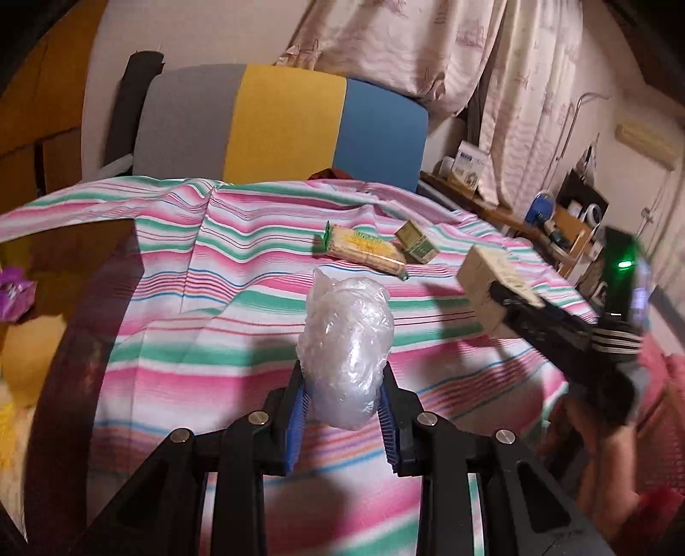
The camera depth at the surface at (x=467, y=412) is 174mm.
distance from the surface at (x=472, y=181) to the surface at (x=214, y=320) is roughly 1295mm
The distance from the camera to the surface at (x=472, y=181) is 1073mm.
The depth of the surface at (x=508, y=226) is 972mm.
From the lens, the surface at (x=214, y=320) is about 165mm away.
The surface at (x=552, y=234) sits 1343mm from the camera.
